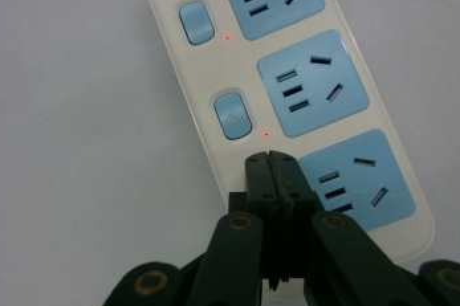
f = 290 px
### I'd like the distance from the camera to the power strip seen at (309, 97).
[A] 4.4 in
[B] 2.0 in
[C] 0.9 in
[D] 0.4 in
[A]

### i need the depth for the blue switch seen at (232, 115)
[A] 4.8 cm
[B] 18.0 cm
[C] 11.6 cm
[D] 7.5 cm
[C]

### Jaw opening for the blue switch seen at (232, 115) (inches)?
0.5 in

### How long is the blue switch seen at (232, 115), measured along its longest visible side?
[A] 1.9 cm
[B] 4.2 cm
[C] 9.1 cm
[A]

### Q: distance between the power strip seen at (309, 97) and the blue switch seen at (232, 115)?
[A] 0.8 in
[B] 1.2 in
[B]

